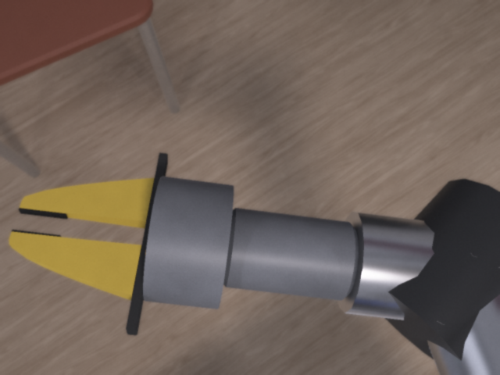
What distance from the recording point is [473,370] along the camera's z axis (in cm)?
29.7

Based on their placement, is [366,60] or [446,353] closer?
[446,353]

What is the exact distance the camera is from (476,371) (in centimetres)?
29.6

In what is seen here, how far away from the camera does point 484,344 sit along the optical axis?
0.977 ft

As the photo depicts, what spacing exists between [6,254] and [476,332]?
121.4 centimetres

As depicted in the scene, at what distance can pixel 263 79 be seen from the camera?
1.395 metres

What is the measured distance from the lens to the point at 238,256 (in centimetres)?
31.2

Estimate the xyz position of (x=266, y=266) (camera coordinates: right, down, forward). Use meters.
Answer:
(0.009, 0.046, 0.314)

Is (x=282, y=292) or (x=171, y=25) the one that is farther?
(x=171, y=25)

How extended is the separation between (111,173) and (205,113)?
0.915 ft

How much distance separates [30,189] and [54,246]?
1092 mm

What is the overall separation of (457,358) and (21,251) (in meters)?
0.258

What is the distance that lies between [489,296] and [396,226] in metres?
0.064

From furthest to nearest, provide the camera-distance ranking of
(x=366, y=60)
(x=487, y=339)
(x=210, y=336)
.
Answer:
(x=366, y=60)
(x=210, y=336)
(x=487, y=339)

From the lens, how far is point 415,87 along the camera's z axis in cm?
138.9

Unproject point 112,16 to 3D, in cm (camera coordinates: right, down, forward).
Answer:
(-23.5, -29.2, 92.4)

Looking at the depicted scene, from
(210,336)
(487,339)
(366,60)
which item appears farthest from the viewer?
(366,60)

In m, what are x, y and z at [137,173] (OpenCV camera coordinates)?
(-0.279, -0.036, 1.334)

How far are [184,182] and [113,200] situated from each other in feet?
0.164

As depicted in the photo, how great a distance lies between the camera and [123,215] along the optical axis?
0.332 metres

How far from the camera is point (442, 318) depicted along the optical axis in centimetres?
30.1

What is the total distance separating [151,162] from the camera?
1.341 meters

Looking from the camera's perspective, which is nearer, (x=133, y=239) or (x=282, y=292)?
(x=282, y=292)
